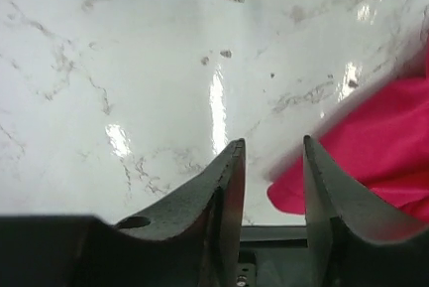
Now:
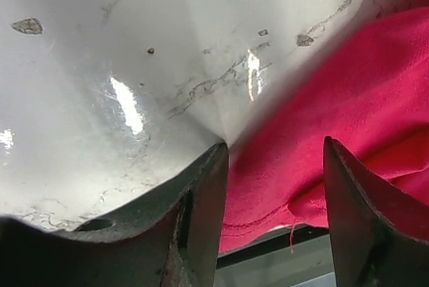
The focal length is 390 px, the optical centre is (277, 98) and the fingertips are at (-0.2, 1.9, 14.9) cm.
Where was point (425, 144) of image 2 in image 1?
out of view
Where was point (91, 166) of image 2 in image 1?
[225, 129]
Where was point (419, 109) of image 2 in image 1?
out of view
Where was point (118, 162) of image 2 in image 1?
[238, 133]
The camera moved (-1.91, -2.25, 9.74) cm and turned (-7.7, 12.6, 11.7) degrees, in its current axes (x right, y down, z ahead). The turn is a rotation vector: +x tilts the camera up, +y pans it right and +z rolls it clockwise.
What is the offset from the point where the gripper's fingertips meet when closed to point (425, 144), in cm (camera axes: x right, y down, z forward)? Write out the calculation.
In image 1: out of view, so can't triangulate
Depth ≈ 17.5 cm
Right of the camera = (x - centre x) × depth / focal length = (425 - 277) × 17.5 / 390 = 6.6 cm
Down from the camera = (y - centre y) × depth / focal length = (144 - 98) × 17.5 / 390 = 2.1 cm
From the fingertips = (right, down, depth) - fingertips = (6.6, 2.1, 17.5) - (-0.2, 1.9, 14.9) = (6.8, 0.2, 2.6) cm
If I closed now, would that point be between the fingertips? no
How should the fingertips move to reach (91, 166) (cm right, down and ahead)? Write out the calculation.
In image 1: (225, 129)
Lens distortion: small
Without the rotation = (225, 129) rotated by (7.7, -12.6, -11.7) degrees = (137, 96)
Shift in y = 96 - 166 = -70 px
Pixels from centre = 96 - 98 = -2 px
Depth = (focal length × move down - pixels from centre × move ahead) / shift = (390 × (-2.25) - (-2) × 9.74) / (-70) = (-877.5 - (-19.48)) / (-70) = -858.02 / (-70) = 12.3 cm
Right of the camera = (x - centre x) × depth / focal length = (91 - 277) × 12.3 / 390 = -5.9 cm
Down from the camera = (y - centre y) × depth / focal length = (166 - 98) × 12.3 / 390 = 2.1 cm
From the fingertips = (right, down, depth) - fingertips = (-5.9, 2.1, 12.3) - (-0.2, 1.9, 14.9) = (-5.7, 0.2, -2.6) cm
If I closed now, would that point be between the fingertips? no
